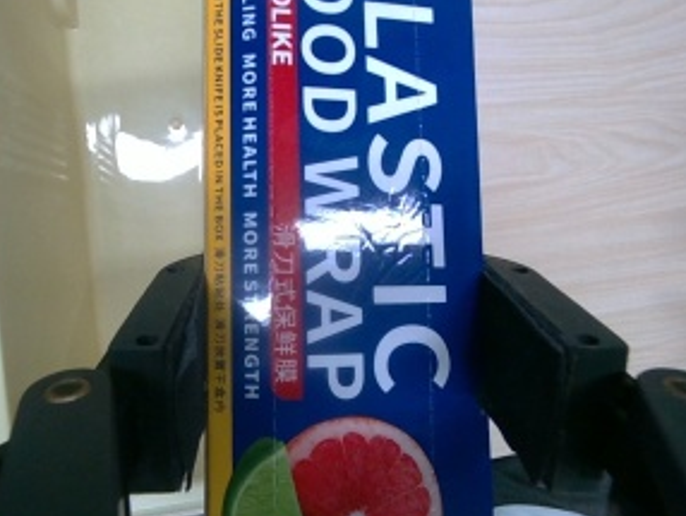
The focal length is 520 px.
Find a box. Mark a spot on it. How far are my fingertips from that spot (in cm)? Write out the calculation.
Where the fingertips would meet: pixel (334, 296), depth ≈ 11.4 cm
Box: pixel (348, 423), depth ≈ 8.8 cm
Ahead = object depth - fingertip depth = 8.8 - 11.4 = -2.6 cm
Right of the fingertips ≈ 0.0 cm
Down from the fingertips ≈ 2.0 cm
Straight-line distance = √(ahead² + right² + down²) = √((-2.6)² + 0.0² + 2.0²) = 3.3 cm
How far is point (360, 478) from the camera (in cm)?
8.7
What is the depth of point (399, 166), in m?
0.097
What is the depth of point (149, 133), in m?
0.375
